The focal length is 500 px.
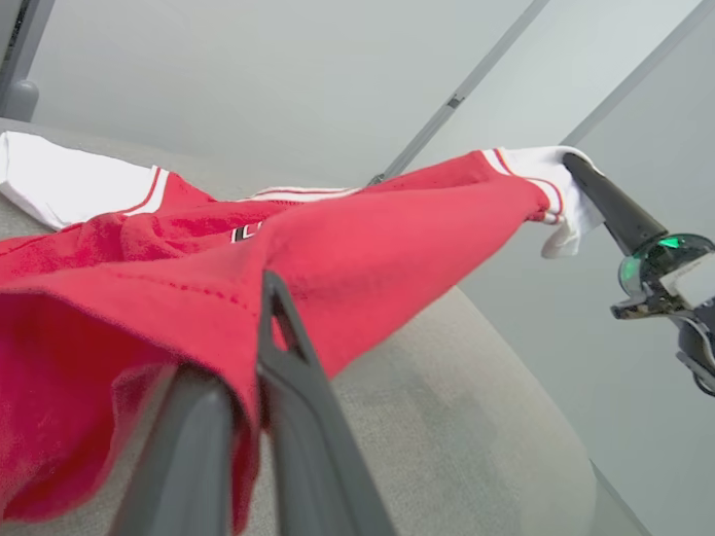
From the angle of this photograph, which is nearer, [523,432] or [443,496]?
[443,496]

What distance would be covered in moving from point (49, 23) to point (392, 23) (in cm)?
63.2

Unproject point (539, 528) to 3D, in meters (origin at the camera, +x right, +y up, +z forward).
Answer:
(0.150, -0.219, 0.462)

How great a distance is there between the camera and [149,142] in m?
0.84

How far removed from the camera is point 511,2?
1162 millimetres

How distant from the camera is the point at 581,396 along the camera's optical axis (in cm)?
127.9

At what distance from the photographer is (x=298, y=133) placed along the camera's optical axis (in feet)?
3.50

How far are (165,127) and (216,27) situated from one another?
0.19m

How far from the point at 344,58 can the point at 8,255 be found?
0.84 meters

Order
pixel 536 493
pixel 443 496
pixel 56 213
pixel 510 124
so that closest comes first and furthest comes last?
pixel 56 213, pixel 443 496, pixel 536 493, pixel 510 124

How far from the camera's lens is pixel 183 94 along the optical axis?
80.8 centimetres

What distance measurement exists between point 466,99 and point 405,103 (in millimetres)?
247

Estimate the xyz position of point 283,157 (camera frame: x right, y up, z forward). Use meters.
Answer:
(-0.164, 0.243, 1.099)

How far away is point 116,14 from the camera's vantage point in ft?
2.10

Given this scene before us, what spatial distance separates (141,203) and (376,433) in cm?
25.8

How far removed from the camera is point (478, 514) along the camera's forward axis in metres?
0.41

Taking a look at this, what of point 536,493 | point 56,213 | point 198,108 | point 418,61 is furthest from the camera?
point 418,61

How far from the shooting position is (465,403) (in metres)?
0.53

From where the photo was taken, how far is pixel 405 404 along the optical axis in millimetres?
449

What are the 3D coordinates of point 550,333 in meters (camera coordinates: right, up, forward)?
(0.455, -0.158, 1.327)

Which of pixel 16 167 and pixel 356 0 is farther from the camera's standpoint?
pixel 356 0

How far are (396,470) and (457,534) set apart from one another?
0.06m

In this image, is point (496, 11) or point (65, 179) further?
point (496, 11)
